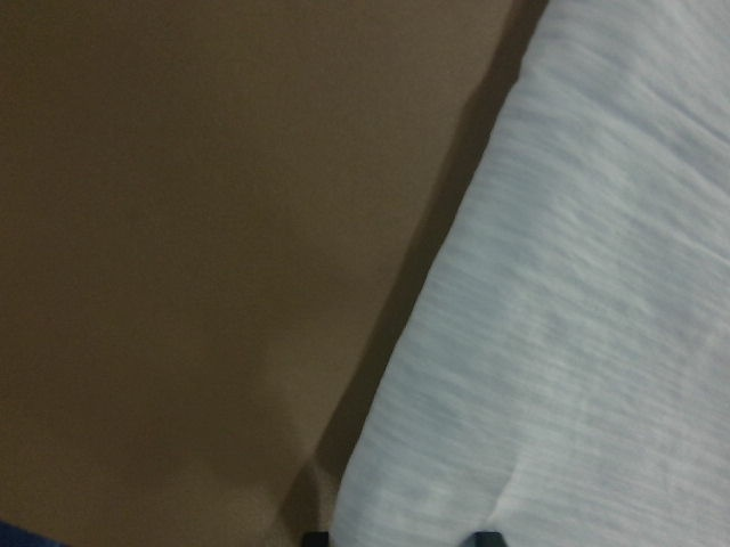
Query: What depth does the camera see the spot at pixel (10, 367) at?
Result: Roughly 13.0 centimetres from the viewpoint.
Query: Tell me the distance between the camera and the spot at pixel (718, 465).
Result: The depth is 17.4 centimetres.
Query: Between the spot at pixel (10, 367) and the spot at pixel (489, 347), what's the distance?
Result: Straight line: 12.3 centimetres.
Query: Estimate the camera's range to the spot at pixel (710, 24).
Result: Estimated at 15.3 centimetres.
